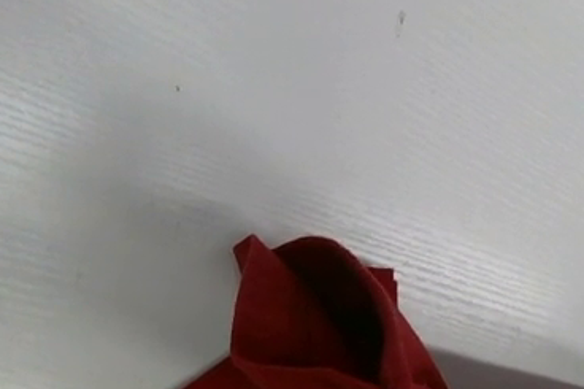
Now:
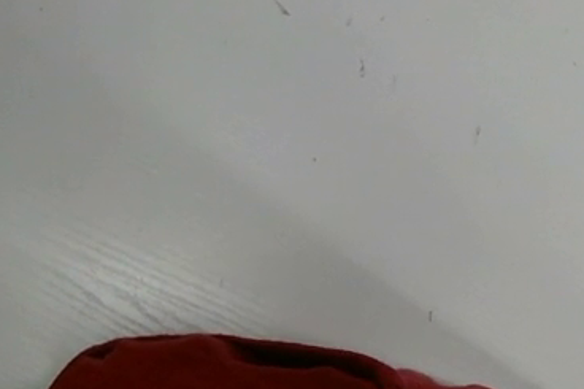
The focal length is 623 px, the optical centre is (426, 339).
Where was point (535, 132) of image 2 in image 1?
[477, 9]
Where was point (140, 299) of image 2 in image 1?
out of view
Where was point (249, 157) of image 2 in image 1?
[78, 100]
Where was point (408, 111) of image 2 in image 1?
out of view
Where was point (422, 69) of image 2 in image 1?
out of view
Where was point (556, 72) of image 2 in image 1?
out of view
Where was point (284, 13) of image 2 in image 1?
out of view
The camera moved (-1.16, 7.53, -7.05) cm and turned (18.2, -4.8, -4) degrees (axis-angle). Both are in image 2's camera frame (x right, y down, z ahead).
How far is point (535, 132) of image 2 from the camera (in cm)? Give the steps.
Match in image 1: (477, 9)
Lens distortion: small
Without the rotation = (477, 9) rotated by (-18.2, 4.8, 4) degrees = (537, 236)
Parallax in y = 236 - 132 = 104 px
Pixels from centre = 236 - 339 = -103 px
Depth = (focal length * move down - pixels from centre * move ahead) / parallax = (623 * 7.53 - (-103) * (-7.05)) / 104 = (4691.19 - 726.15) / 104 = 3965.04 / 104 = 38.1 cm
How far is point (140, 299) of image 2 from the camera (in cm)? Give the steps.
Match in image 1: out of view, so can't triangulate
Depth by eye ~ 30.3 cm
